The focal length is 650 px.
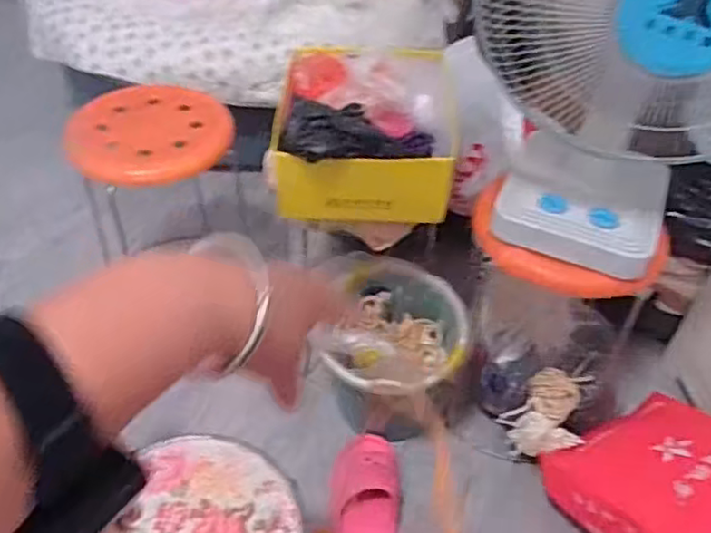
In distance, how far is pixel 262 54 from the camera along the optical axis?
1557 millimetres

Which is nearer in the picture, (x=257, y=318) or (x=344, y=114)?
(x=257, y=318)

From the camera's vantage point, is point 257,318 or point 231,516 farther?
point 231,516

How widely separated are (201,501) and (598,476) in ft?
1.958

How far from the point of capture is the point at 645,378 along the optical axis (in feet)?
4.399

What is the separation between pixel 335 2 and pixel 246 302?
1641mm

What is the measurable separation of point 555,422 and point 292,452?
47.4 cm

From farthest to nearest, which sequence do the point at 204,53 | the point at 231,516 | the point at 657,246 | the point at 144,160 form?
the point at 204,53 > the point at 144,160 > the point at 657,246 > the point at 231,516

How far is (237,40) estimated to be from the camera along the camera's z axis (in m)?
1.541

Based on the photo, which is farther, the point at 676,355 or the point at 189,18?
the point at 189,18

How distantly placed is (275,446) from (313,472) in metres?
0.086

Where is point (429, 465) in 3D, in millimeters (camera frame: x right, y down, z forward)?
(133, 359, 1175)

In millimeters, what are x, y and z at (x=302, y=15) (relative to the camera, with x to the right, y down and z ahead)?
(-143, -674, 1745)

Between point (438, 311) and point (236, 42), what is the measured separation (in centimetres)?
85.0

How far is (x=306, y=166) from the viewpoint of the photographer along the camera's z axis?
89.4 cm

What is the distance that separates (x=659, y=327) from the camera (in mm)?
1315

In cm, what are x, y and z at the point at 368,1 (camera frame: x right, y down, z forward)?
(3.5, -71.6, 175.6)

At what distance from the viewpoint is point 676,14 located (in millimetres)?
677

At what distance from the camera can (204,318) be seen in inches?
10.52

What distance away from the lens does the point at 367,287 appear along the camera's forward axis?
1.117 metres

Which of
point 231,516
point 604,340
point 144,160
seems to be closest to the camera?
point 231,516

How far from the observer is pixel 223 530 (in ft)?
2.525

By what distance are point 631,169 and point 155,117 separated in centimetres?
80.2
